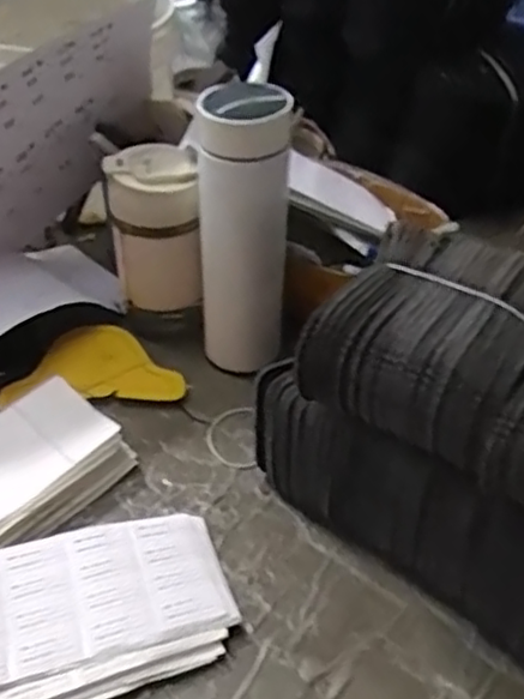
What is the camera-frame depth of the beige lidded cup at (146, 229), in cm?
64.3
